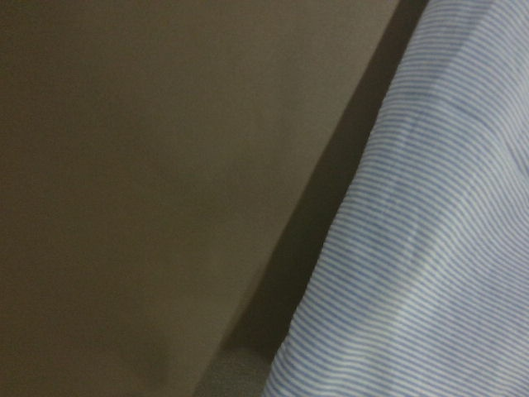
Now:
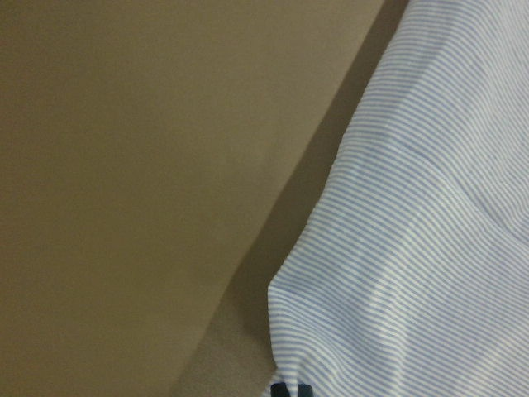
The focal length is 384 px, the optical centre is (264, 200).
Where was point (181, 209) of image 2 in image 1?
[212, 183]
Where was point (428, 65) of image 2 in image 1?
[479, 21]
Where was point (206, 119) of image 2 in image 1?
[236, 82]
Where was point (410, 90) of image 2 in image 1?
[460, 48]
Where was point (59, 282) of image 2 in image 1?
[82, 265]
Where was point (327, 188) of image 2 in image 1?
[371, 157]
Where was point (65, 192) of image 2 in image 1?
[85, 165]
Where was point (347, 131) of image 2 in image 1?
[388, 95]
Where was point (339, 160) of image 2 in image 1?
[381, 125]
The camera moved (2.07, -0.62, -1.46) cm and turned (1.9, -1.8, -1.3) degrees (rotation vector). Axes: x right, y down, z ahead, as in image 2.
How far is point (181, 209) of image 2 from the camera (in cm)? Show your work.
Match in image 1: (212, 183)
Lens distortion: small
With the camera's turn undone = (212, 183) rotated by (-1.9, 1.8, 1.3) degrees = (225, 195)
Shift in x = 225 - 181 = 44 px
Pixels from centre = 225 - 264 = -39 px
Depth = (focal length · move right - pixels from centre · move ahead) / shift = (384 · 2.07 - (-39) · (-1.46)) / 44 = (794.88 - 56.94) / 44 = 737.94 / 44 = 16.8 cm
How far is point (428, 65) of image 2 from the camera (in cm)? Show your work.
Match in image 1: (479, 21)
Lens distortion: small
With the camera's turn undone = (479, 21) rotated by (-1.9, 1.8, 1.3) degrees = (496, 38)
Shift in x = 496 - 428 = 68 px
Pixels from centre = 496 - 264 = 232 px
Depth = (focal length · move right - pixels from centre · move ahead) / shift = (384 · 2.07 - 232 · (-1.46)) / 68 = (794.88 - (-338.72)) / 68 = 1133.6 / 68 = 16.7 cm
